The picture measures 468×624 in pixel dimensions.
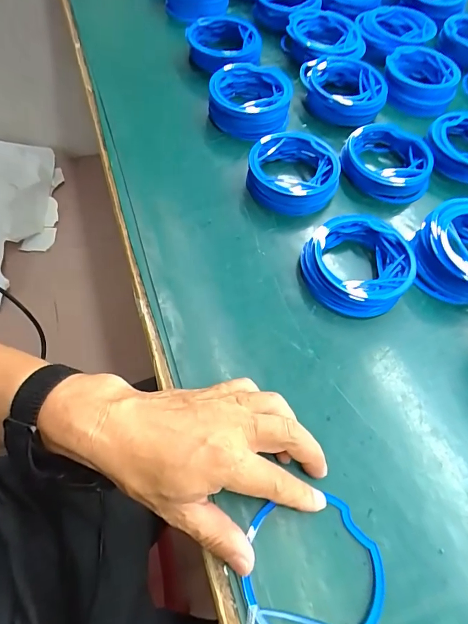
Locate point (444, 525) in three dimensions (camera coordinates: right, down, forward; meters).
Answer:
(0.152, 0.155, 0.286)

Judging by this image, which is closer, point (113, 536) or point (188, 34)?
point (113, 536)

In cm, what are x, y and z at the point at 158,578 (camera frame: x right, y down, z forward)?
(-11.2, 39.6, 58.5)

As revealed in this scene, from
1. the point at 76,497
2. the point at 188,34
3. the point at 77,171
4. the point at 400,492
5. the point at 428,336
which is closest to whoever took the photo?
the point at 400,492

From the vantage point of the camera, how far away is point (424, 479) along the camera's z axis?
301 millimetres

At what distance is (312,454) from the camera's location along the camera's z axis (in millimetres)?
273

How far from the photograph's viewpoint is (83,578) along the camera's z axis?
15.33 inches

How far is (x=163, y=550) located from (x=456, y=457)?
0.85 meters

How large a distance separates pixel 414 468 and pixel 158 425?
0.20 meters

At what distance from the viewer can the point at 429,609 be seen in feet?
0.85

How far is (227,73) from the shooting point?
18.94 inches

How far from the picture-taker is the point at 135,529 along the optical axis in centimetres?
46.2

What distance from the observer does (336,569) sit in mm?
267

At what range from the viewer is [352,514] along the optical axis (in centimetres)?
28.4

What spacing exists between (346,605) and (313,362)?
16.8 cm

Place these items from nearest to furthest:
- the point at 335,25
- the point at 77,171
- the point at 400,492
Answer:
the point at 400,492 < the point at 335,25 < the point at 77,171

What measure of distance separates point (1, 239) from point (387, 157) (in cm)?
114.7

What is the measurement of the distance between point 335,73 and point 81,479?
558 mm

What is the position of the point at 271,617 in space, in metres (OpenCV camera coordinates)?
(0.023, 0.192, 0.249)

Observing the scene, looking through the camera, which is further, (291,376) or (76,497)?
(76,497)

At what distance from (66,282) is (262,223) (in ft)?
2.66

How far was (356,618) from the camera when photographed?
251 mm
